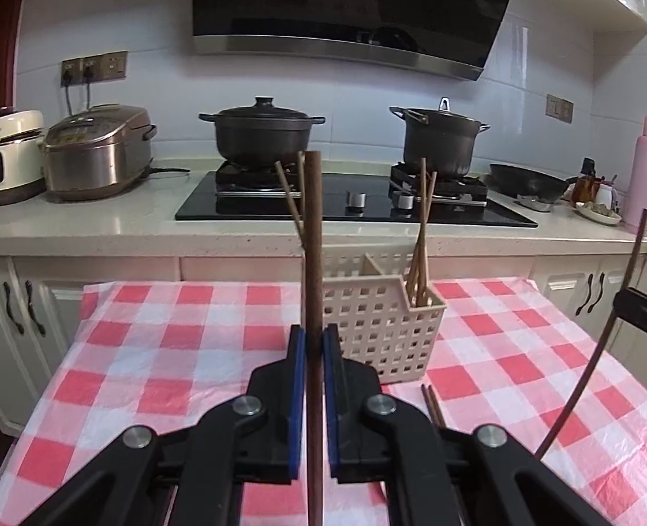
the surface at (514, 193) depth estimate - 1037mm
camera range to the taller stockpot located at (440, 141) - 801mm
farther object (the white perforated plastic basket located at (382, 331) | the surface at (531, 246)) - the surface at (531, 246)
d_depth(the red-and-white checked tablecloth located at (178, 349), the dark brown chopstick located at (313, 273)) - 298mm
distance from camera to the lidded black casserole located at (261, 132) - 710mm
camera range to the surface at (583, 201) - 1010mm
